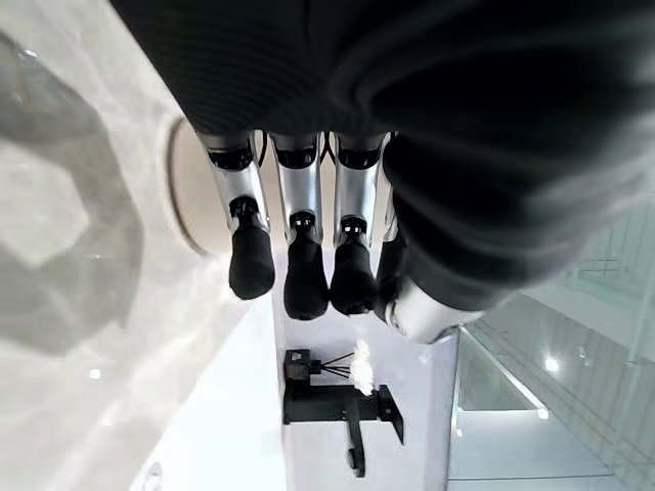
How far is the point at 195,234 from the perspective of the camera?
198 mm

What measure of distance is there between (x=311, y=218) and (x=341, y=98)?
0.09 metres

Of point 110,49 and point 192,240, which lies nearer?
point 110,49

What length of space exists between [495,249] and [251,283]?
0.08 meters

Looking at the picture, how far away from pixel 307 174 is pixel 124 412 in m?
0.12

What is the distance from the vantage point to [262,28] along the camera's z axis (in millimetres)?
51

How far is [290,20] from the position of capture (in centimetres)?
5.0

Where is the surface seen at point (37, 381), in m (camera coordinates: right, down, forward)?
(-0.083, 0.033, 0.090)

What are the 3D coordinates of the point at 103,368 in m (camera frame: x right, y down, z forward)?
(-0.085, 0.039, 0.118)

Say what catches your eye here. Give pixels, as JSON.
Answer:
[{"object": "cup", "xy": [193, 194]}]

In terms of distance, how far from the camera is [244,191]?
0.13 m

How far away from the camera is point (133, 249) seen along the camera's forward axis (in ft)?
0.45

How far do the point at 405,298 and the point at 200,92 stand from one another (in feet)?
0.27

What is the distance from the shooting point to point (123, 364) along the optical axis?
0.13 metres

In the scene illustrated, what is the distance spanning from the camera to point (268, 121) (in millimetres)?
74

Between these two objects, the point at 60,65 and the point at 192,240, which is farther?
the point at 192,240

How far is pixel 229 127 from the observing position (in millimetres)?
79

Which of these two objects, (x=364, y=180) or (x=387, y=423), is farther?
(x=387, y=423)
